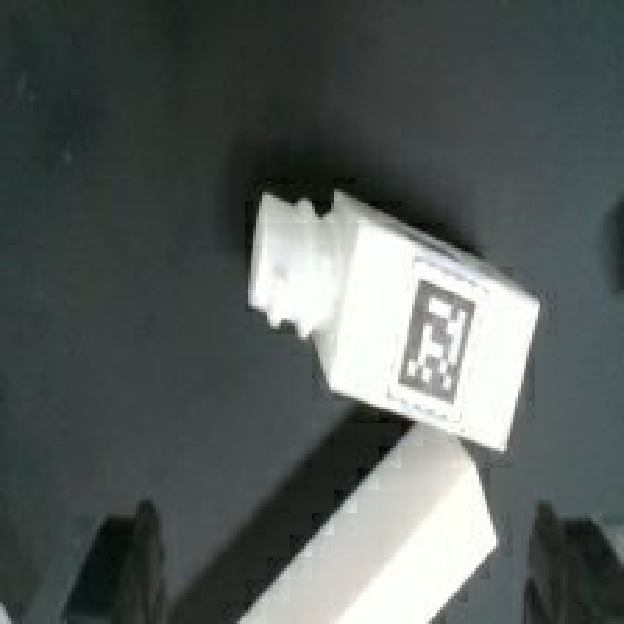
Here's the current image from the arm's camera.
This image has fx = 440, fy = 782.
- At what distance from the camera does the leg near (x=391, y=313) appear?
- Maybe 0.13 m.
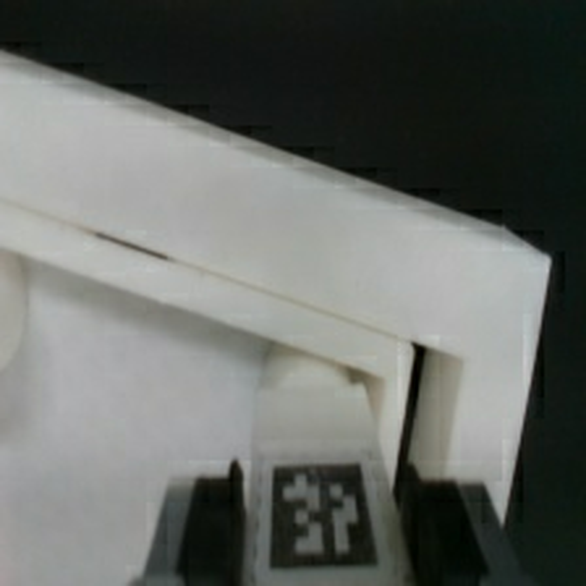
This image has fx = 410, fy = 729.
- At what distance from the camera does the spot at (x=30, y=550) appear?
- Maybe 0.16 m.
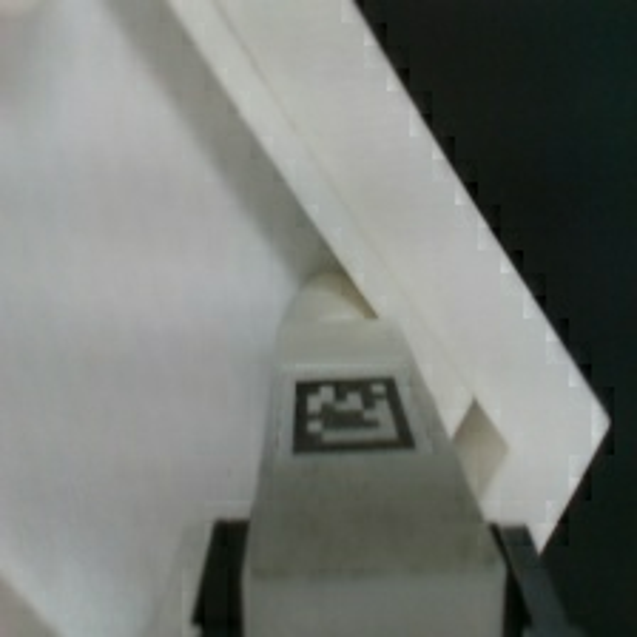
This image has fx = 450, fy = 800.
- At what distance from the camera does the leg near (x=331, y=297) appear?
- Maybe 0.13 m.
